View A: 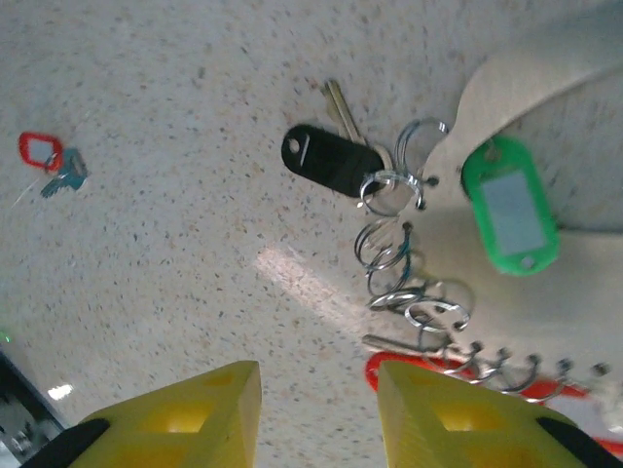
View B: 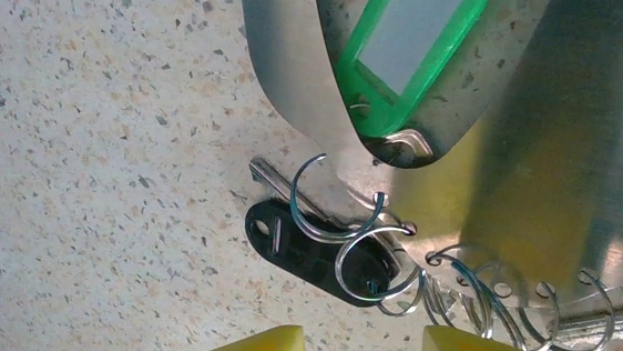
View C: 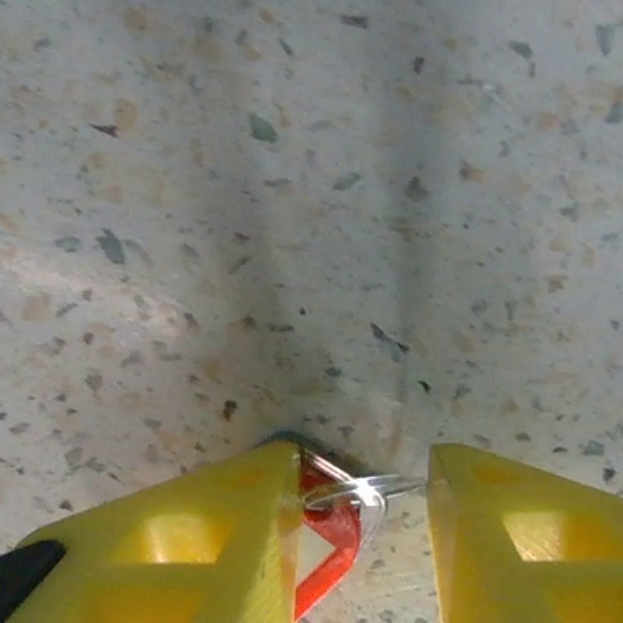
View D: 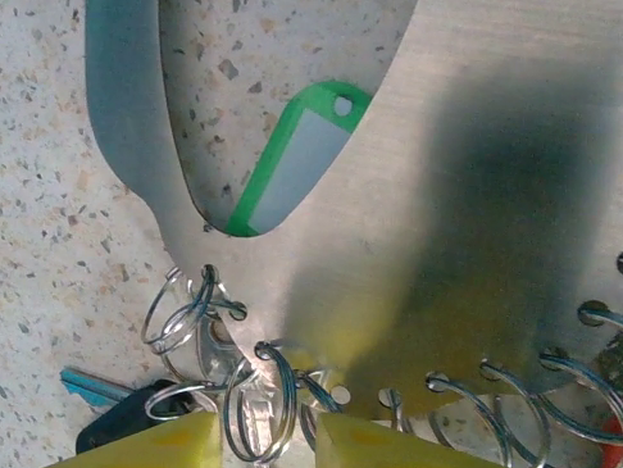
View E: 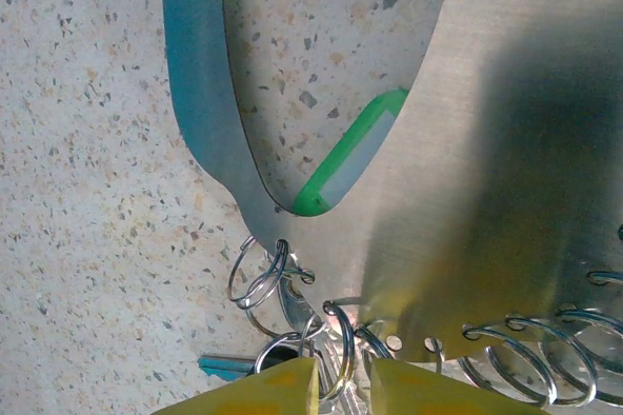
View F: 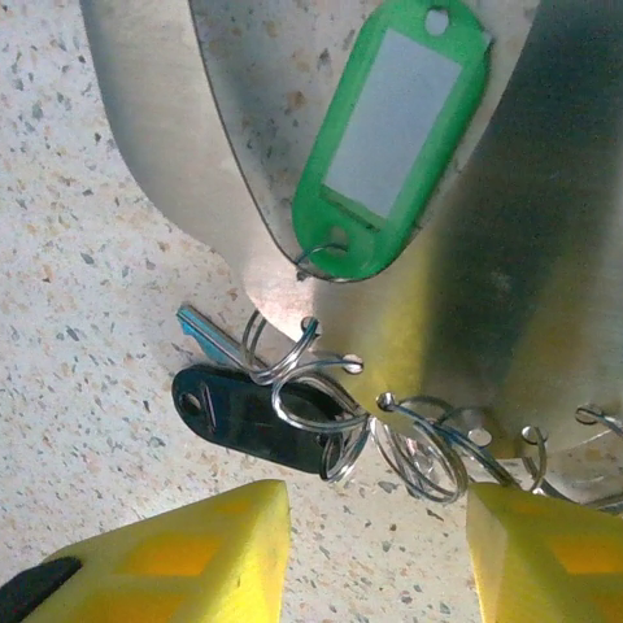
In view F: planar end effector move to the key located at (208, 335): 4.0cm to the left; 1.6cm up
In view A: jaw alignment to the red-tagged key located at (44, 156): 18.2cm to the left; 0.9cm up
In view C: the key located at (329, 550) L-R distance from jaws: 0.6cm to the left
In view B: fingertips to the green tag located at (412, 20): 1.0cm to the right; 6.3cm up; 3.0cm forward
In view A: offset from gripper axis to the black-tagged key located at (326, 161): 0.4cm to the right; 2.9cm up
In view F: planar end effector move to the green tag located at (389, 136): 0.2cm to the right; 6.2cm up
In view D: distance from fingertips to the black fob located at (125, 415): 4.7cm
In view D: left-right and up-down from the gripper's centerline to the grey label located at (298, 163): 0.6cm to the right; 4.4cm up
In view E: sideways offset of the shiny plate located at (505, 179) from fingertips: 3.1cm to the right
